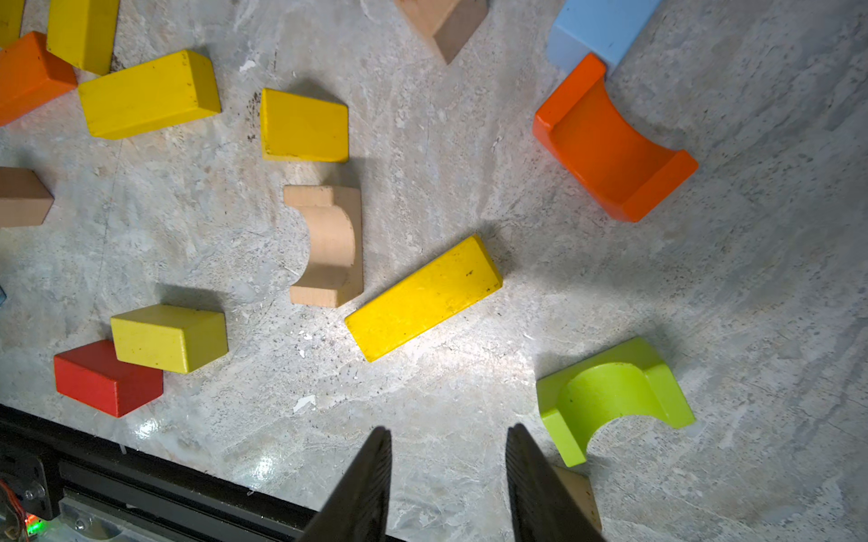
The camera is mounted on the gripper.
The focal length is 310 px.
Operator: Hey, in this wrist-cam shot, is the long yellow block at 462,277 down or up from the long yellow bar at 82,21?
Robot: down
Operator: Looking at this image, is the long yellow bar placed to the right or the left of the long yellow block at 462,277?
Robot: left
